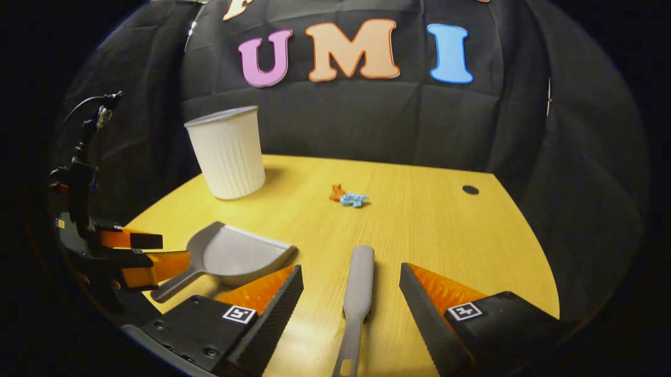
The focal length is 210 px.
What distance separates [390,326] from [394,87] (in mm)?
786

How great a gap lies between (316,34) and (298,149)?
1.958ft

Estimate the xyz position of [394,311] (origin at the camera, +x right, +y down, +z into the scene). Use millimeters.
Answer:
(82, 209, 238)

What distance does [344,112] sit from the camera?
29.36 inches

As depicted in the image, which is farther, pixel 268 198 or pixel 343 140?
pixel 343 140

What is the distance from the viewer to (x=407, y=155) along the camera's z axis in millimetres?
764

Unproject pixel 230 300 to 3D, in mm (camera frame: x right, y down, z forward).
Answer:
(-67, 79, 94)

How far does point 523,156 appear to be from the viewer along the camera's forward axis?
0.563 meters

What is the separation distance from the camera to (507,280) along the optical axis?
0.747 ft

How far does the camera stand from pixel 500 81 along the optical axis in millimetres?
471

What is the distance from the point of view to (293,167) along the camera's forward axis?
79.9 cm

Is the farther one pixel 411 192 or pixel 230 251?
pixel 411 192

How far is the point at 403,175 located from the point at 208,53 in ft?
4.246

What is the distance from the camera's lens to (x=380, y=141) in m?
0.767

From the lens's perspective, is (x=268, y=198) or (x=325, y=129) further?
(x=325, y=129)

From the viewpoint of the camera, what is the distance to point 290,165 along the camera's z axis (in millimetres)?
815

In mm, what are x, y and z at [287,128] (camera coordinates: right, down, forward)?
(-220, -305, 852)

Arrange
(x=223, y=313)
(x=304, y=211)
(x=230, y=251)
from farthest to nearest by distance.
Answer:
(x=304, y=211) > (x=230, y=251) > (x=223, y=313)

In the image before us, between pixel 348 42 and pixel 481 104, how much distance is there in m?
0.581

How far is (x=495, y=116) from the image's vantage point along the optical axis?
0.547m

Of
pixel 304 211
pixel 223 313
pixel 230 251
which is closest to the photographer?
pixel 223 313

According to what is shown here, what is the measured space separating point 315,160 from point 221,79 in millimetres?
740

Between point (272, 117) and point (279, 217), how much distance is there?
0.586 metres
